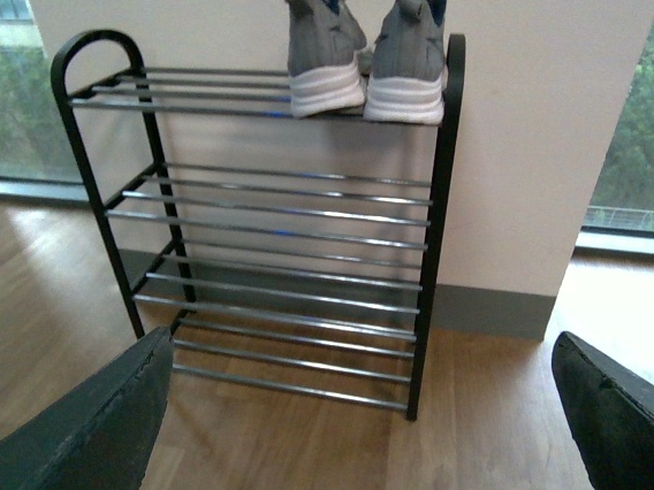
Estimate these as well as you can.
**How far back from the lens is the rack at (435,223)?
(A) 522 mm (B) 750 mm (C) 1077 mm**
A

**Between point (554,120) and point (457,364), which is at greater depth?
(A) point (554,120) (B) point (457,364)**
B

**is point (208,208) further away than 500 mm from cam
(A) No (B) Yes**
B

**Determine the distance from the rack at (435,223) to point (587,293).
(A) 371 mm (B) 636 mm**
B

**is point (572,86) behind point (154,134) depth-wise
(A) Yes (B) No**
B

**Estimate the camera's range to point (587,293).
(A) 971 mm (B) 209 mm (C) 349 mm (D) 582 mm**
A

